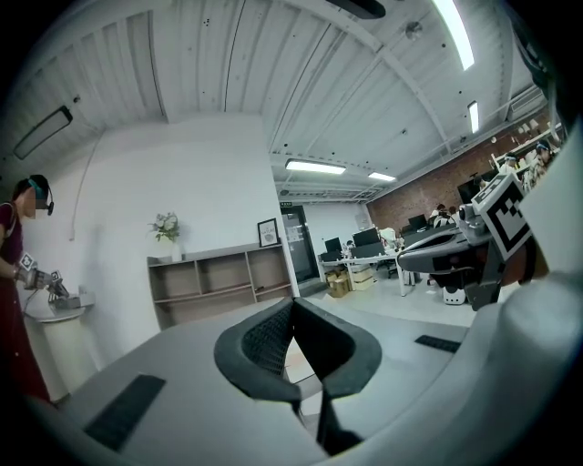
<question>How far away from the viewer does the spot at 242,243 sit in feet? Roughly is fine. Just the number.</question>
<answer>3</answer>
<question>The spot at 383,145 vs the spot at 240,247, which is nearer the lens?</question>
<answer>spot at 240,247</answer>
<question>Tell me if the spot at 363,180 is beyond 23 ft from the camera. Answer yes or no.</question>
<answer>No</answer>
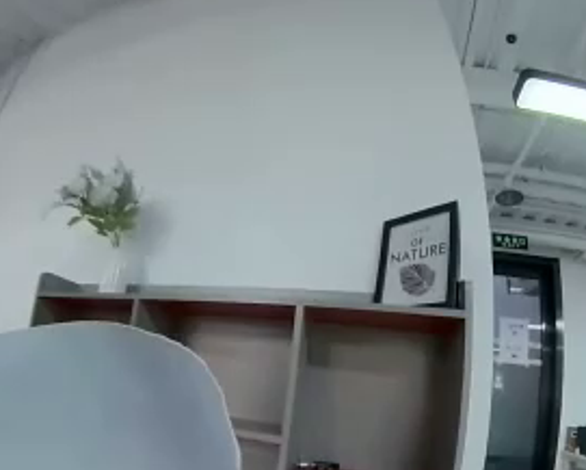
<question>How far away from the viewer does the spot at 424,269 sit in feet? Roughly is fine. Just the number.</question>
<answer>2</answer>
<question>The spot at 191,72 vs the spot at 349,297, which is nearer the lens?</question>
<answer>spot at 349,297</answer>
<question>Tell me if the spot at 273,276 is beyond 4 ft from the camera. Answer yes or no.</question>
<answer>No</answer>
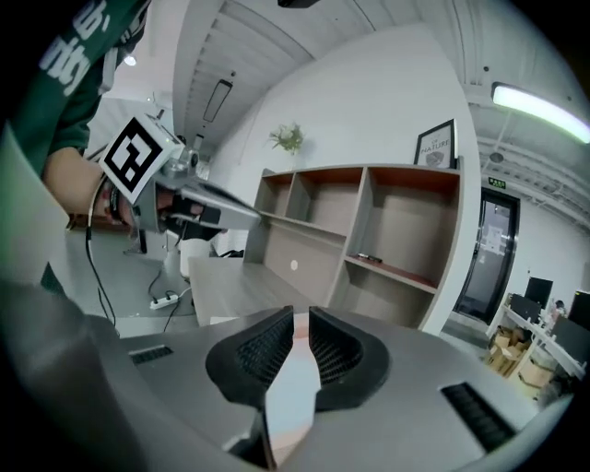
<question>How far away from the viewer does the spot at 316,251 sit in feet? Roughly is fine. Just the number.</question>
<answer>2</answer>
<question>The spot at 234,218 vs the spot at 374,185, which is nearer the lens?</question>
<answer>spot at 234,218</answer>
<question>Tell me if the spot at 369,166 is beyond 2.4 ft from the camera. Answer yes or no.</question>
<answer>No</answer>
